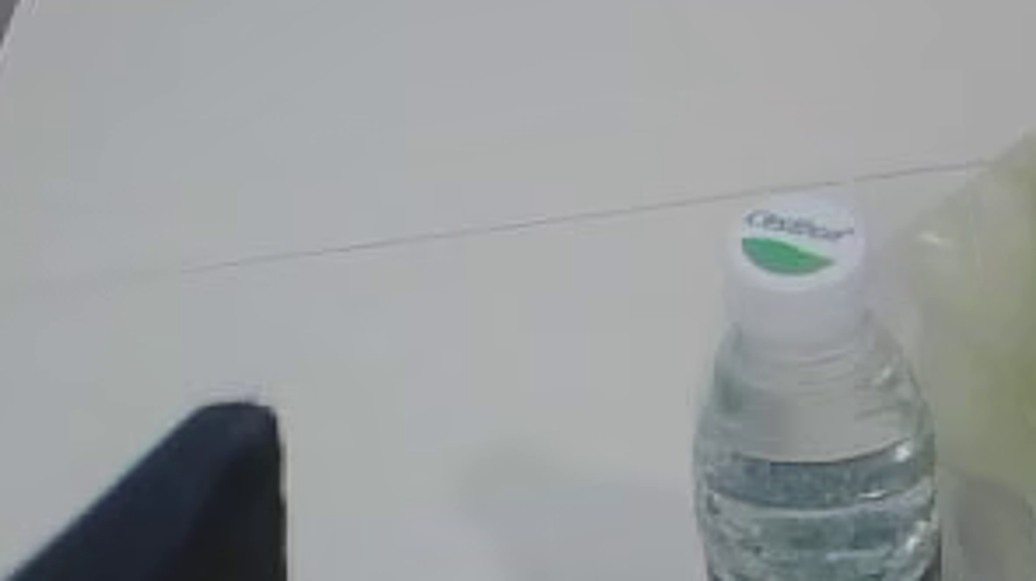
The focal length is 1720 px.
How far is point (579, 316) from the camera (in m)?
0.597
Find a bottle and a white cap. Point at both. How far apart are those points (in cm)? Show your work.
Bottle: pixel (813, 460), depth ≈ 38.2 cm
White cap: pixel (796, 274), depth ≈ 35.5 cm
Gap across the image ≈ 4.5 cm
Depth gap = 38.2 - 35.5 = 2.7 cm
Straight-line distance = √(gap across the image² + depth gap²) = √(4.5² + 2.7²) = 5.2 cm
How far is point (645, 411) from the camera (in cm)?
56.0
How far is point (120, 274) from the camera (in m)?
0.647
